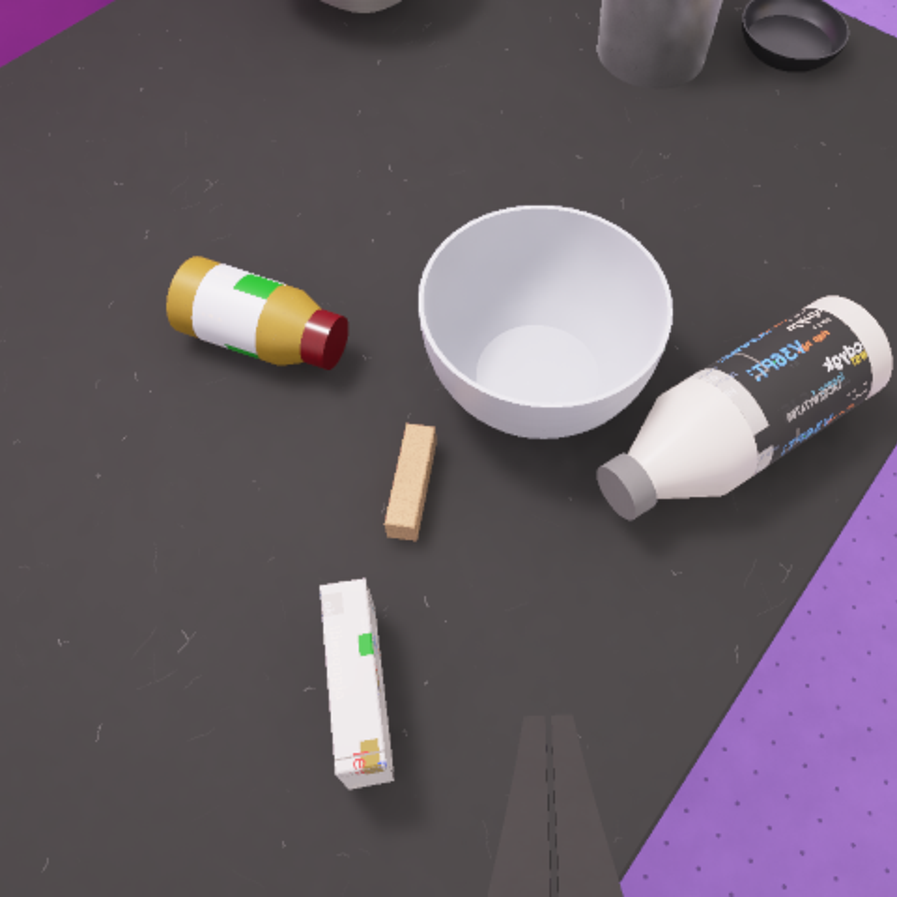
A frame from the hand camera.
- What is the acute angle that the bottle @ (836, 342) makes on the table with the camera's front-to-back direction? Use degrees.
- 60 deg
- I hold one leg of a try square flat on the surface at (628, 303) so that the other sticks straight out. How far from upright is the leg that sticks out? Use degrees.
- 70 deg
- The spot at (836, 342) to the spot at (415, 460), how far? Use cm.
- 21.8 cm
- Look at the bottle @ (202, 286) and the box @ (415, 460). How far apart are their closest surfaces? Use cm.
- 5.5 cm
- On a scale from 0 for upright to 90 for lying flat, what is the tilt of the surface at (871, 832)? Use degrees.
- 90 deg
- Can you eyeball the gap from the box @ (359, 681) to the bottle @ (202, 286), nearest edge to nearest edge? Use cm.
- 13.0 cm
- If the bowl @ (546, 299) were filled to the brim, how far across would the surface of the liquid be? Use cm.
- 12.0 cm
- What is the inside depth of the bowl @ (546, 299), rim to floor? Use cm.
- 6.6 cm
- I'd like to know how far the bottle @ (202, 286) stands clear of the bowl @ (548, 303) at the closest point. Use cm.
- 4.7 cm
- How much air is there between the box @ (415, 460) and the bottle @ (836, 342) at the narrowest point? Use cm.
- 8.5 cm
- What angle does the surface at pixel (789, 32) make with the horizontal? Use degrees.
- 0 deg
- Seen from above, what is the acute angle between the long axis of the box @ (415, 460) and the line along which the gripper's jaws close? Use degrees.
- 81 deg
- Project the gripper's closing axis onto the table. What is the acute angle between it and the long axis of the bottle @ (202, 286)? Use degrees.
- 21 deg
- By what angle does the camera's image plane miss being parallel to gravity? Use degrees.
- 61 deg
